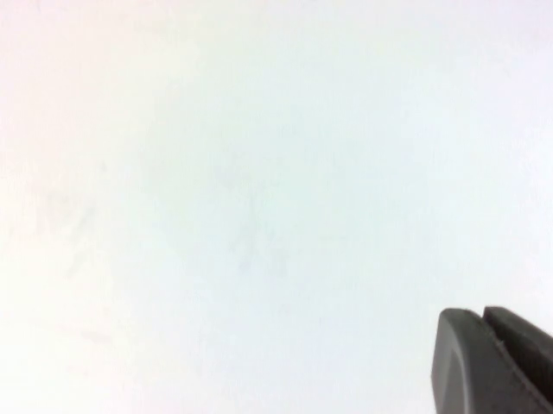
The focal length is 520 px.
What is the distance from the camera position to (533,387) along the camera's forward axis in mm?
79

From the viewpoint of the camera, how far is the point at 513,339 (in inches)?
3.72

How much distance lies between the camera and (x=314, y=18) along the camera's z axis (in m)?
0.366

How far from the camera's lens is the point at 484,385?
80mm

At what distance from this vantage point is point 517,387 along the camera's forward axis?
3.11 inches

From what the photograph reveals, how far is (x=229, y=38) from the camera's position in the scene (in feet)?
1.201

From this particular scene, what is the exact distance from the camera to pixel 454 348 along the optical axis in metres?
0.098

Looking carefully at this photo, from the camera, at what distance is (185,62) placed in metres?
0.367
